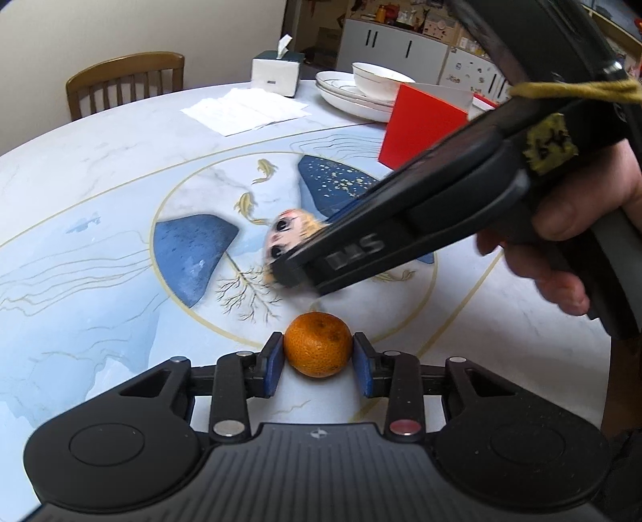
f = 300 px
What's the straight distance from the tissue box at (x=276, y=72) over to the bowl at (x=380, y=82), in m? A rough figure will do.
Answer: 0.19
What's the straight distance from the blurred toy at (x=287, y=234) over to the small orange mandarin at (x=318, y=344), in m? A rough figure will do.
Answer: 0.08
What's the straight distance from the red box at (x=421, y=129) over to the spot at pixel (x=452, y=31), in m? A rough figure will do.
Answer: 2.14
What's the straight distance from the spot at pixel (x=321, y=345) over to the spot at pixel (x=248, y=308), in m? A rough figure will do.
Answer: 0.07
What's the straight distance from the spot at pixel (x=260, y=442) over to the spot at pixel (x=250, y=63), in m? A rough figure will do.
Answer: 1.43
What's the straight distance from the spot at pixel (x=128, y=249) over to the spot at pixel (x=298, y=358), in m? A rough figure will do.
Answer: 0.16
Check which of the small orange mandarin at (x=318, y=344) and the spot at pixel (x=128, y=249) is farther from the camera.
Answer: spot at pixel (x=128, y=249)
